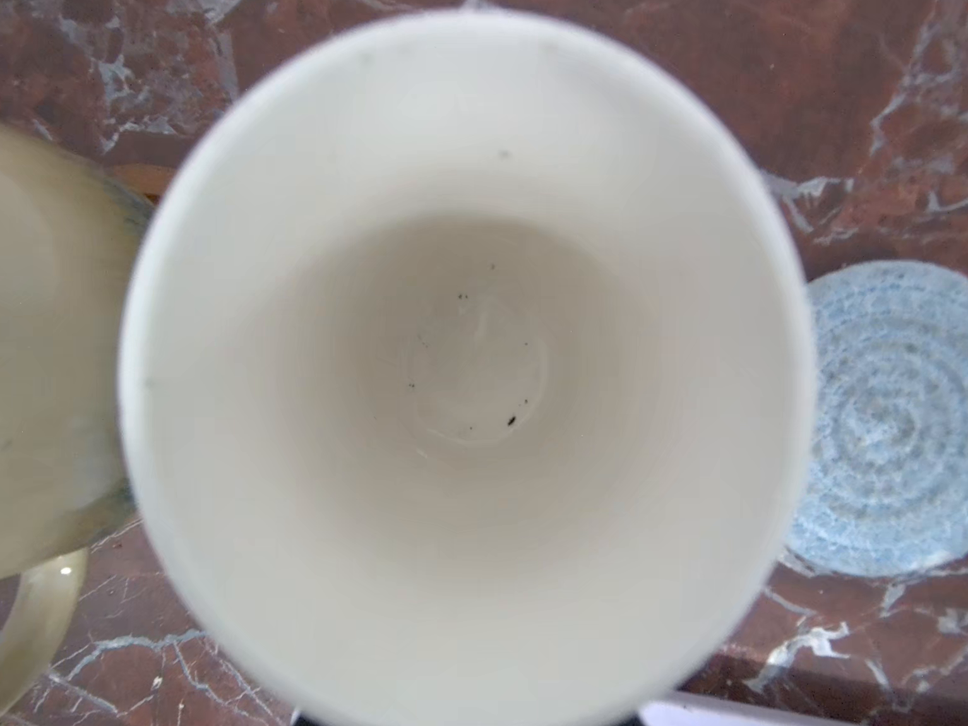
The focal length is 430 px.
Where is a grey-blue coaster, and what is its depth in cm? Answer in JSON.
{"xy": [934, 389], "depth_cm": 15.0}
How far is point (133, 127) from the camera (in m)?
0.16
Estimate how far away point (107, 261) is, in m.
0.09
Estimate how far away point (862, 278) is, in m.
0.15
